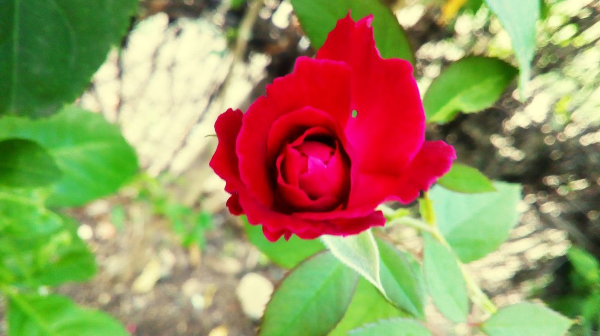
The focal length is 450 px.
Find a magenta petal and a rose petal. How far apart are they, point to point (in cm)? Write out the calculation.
Magenta petal: at (284, 102), depth ≈ 13.6 cm
Rose petal: at (376, 111), depth ≈ 14.2 cm
Gap across the image ≈ 2.9 cm
Depth gap = 14.2 − 13.6 = 0.6 cm
Distance = √(gap across the image² + depth gap²) = √(2.9² + 0.6²) = 3.0 cm
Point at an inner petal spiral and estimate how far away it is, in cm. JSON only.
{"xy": [313, 175], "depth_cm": 13.7}
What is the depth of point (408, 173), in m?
0.131
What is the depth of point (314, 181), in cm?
13.7
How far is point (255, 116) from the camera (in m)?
0.134
